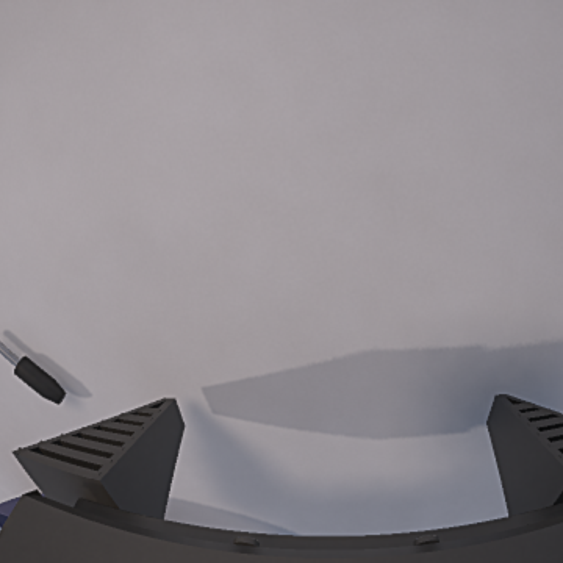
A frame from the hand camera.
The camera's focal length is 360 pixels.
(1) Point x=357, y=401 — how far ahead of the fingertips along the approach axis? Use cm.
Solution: 0.6cm
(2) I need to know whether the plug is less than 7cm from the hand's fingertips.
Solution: no
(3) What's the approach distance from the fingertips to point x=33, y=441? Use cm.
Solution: 1.0cm
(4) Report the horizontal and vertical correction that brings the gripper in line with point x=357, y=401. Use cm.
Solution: 0.7cm to the right, 0.2cm up
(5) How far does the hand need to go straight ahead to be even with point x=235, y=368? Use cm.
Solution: 0.5cm
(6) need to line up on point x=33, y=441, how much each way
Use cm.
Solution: 16.3cm to the left, 5.4cm down
